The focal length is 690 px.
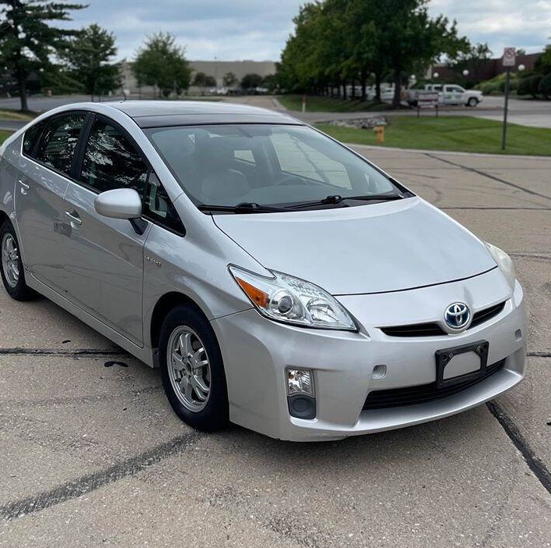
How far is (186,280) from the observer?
11.2ft

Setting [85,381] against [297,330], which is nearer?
[297,330]

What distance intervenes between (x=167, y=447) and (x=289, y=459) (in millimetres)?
612

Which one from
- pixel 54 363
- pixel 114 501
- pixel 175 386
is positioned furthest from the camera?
pixel 54 363

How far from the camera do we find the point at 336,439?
129 inches

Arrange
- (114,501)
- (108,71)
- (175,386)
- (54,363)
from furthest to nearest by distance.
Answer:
(108,71)
(54,363)
(175,386)
(114,501)

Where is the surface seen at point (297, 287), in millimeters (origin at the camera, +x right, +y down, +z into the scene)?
(100, 61, 3139)

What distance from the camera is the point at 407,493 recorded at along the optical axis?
10.2 feet

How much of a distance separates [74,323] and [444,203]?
715cm

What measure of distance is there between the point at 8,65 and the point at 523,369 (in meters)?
39.0

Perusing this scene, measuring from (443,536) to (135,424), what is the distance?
167cm

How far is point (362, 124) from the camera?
113 feet

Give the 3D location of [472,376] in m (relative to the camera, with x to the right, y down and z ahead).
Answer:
(0.94, 0.49, 3.38)

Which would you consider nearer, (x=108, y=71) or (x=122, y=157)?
(x=122, y=157)

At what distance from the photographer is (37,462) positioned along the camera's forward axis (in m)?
3.30

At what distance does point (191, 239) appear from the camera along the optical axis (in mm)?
3505

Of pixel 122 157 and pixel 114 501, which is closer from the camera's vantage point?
pixel 114 501

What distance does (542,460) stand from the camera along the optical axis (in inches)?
134

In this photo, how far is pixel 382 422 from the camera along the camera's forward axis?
313 cm

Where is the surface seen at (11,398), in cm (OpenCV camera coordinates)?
(-152, 72, 395)

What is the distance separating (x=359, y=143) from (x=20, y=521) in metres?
21.9

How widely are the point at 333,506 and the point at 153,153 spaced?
216 centimetres

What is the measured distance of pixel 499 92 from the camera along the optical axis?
7493 centimetres
